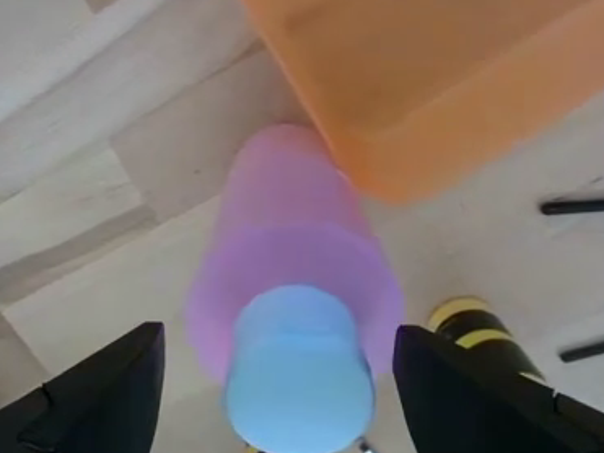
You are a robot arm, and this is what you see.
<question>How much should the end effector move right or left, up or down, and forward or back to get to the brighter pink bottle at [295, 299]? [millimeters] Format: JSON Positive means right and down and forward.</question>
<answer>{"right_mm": 3, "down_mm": -13, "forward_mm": -4}</answer>
